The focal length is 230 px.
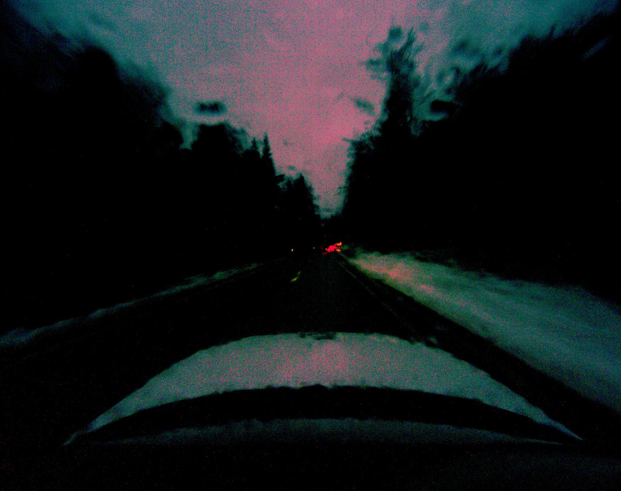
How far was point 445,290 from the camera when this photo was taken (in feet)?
22.8

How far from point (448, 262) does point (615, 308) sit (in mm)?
7062

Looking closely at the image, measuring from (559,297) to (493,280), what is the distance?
1.80 m

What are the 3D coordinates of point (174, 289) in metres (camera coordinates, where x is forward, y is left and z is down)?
(9.15, 5.53, 1.78)

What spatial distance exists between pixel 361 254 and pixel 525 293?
21.2 m

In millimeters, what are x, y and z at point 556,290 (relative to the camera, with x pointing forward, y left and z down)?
(5176, -5380, 1016)

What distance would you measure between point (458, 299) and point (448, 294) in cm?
51

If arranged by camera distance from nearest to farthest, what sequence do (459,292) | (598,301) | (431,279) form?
(598,301) < (459,292) < (431,279)

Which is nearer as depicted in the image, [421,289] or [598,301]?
[598,301]

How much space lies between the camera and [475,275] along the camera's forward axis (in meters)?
7.50

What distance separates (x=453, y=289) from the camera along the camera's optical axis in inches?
272

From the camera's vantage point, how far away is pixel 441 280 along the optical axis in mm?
8264

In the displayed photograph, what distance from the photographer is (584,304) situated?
4253 mm

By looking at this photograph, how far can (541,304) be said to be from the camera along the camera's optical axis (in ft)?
15.6

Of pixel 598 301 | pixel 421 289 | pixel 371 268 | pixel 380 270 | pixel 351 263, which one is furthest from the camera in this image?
pixel 351 263

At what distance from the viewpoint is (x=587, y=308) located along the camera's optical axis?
4156 mm

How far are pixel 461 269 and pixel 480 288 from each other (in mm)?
2561

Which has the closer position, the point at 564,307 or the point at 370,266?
the point at 564,307

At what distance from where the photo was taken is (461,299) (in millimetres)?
5820

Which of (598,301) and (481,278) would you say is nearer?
(598,301)

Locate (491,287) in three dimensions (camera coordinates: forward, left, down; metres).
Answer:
(6.28, -4.76, 1.16)

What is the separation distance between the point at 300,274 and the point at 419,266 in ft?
19.7

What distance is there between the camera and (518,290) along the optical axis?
568 centimetres
